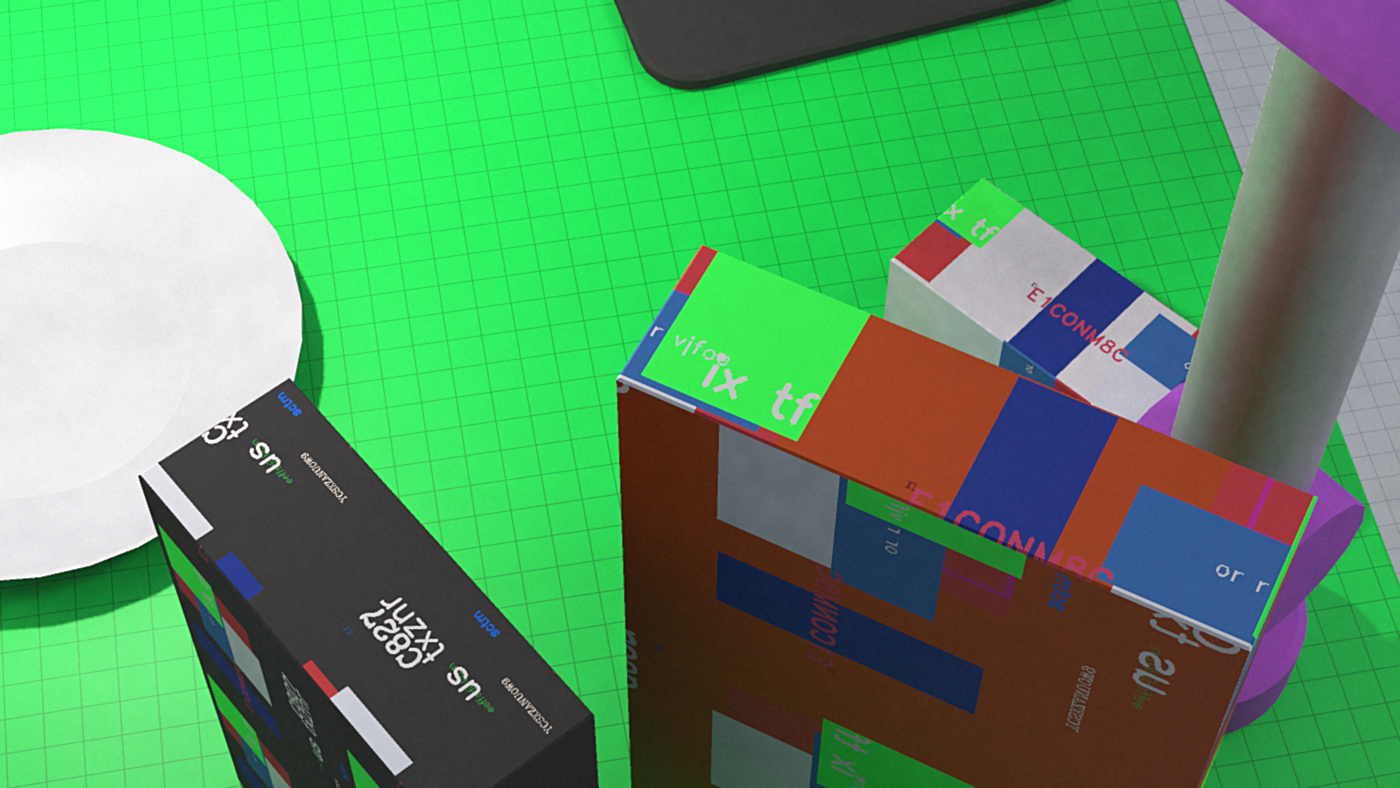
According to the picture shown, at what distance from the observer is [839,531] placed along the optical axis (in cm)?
75.8

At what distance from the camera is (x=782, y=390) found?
74.9 centimetres

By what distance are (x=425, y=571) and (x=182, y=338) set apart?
14.01 inches

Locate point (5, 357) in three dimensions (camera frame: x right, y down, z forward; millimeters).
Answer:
(-298, -16, 1110)

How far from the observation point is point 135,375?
1105 mm

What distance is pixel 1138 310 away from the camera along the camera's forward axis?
1.052 meters

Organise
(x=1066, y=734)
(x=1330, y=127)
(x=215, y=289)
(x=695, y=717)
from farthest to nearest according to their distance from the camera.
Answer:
(x=215, y=289) → (x=695, y=717) → (x=1066, y=734) → (x=1330, y=127)

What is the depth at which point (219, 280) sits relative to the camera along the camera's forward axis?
3.690ft

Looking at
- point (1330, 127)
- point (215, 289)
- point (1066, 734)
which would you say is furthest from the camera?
point (215, 289)

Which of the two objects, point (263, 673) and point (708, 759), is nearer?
point (263, 673)

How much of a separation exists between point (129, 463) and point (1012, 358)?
14.53 inches

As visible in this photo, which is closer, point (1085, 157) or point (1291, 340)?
point (1291, 340)

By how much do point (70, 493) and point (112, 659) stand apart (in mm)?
79

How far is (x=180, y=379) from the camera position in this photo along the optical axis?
110.4cm

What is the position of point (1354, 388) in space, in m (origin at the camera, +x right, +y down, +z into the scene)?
(0.551, -0.005, 2.175)

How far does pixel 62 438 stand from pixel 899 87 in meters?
0.412

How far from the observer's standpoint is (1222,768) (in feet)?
3.318

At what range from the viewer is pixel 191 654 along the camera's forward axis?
1.036 metres

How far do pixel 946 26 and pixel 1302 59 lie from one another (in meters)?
0.513

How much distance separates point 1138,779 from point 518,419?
1.278 feet

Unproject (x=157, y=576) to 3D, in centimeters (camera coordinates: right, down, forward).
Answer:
(-22.2, 7.5, 105.6)

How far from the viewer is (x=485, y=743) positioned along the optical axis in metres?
0.766

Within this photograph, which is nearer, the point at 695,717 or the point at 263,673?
the point at 263,673
